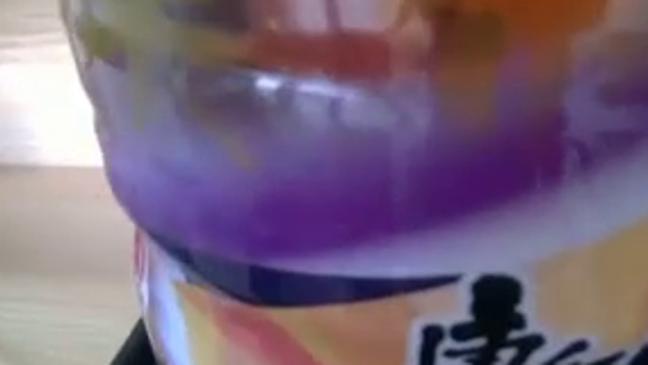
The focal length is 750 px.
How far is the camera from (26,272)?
0.38 meters

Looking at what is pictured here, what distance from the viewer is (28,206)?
1.490 feet

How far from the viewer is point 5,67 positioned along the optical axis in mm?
483

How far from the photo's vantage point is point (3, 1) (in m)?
0.46

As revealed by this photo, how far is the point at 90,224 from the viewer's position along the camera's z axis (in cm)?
41.6
